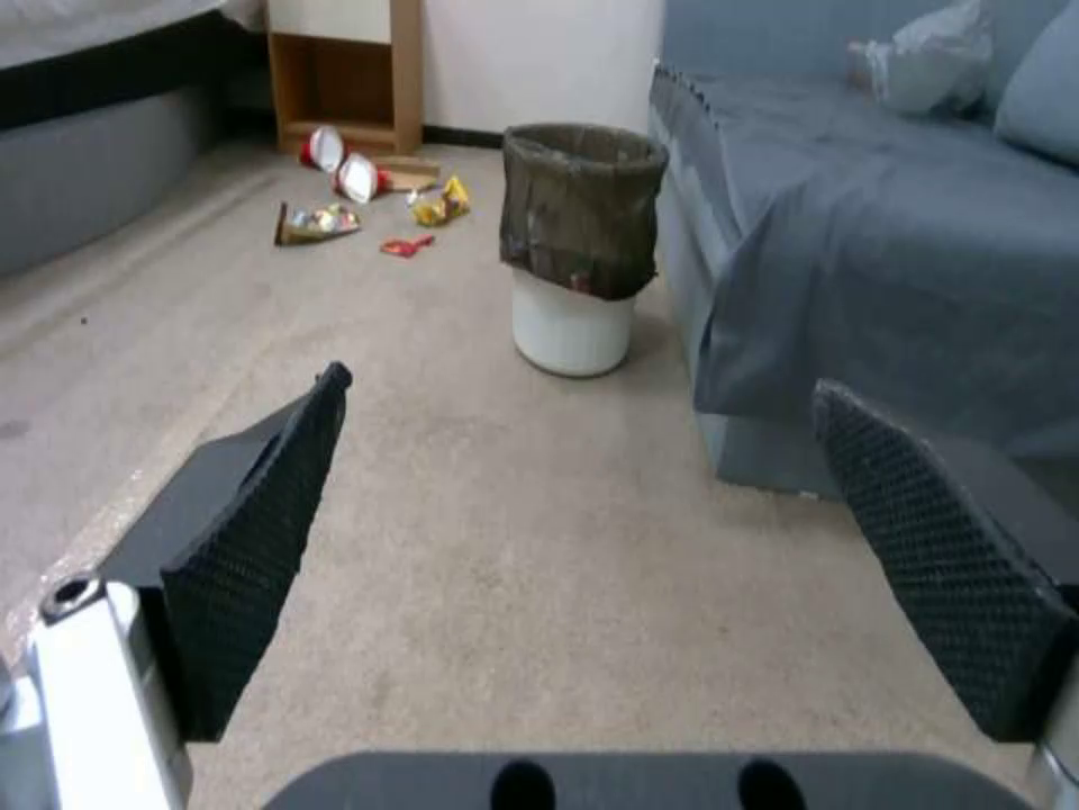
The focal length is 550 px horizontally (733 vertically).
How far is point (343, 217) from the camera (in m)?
1.265
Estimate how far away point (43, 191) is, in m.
1.005
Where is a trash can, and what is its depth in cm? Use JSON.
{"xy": [582, 183], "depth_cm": 73.9}
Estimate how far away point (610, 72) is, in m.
1.838
